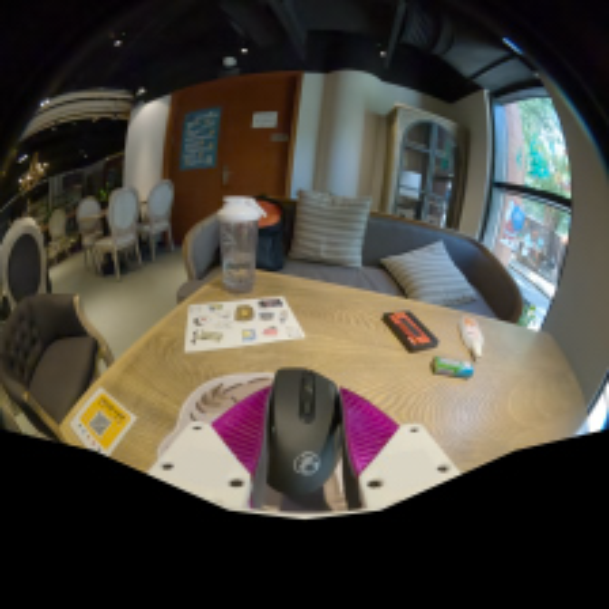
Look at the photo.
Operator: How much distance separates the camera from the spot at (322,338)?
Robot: 44.2 cm.
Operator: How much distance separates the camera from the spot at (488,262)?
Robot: 116.7 cm.
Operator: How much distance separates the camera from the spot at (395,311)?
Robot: 55.7 cm.
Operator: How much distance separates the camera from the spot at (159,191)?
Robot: 229.3 cm.
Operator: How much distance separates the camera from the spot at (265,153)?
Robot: 242.2 cm.
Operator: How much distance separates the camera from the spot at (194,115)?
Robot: 211.5 cm.
